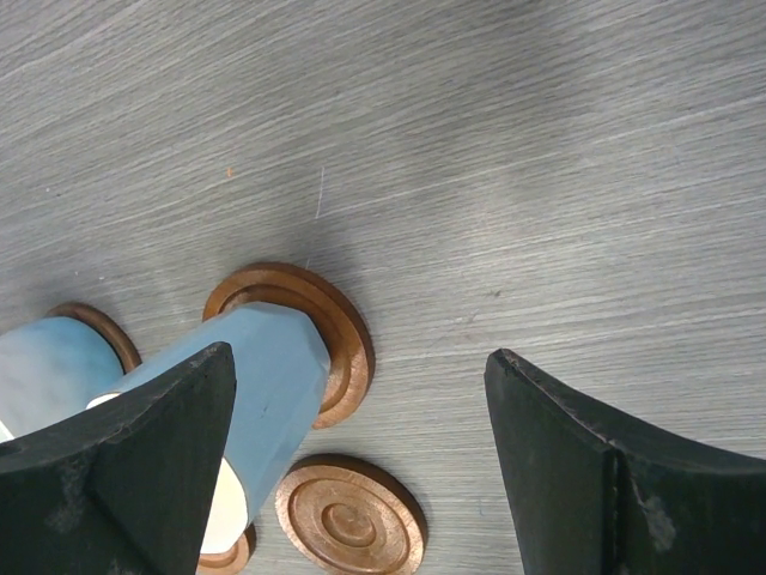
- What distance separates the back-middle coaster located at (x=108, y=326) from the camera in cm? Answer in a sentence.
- That's 35.8cm.
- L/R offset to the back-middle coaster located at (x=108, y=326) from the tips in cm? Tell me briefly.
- Approximately 17.8cm to the left.
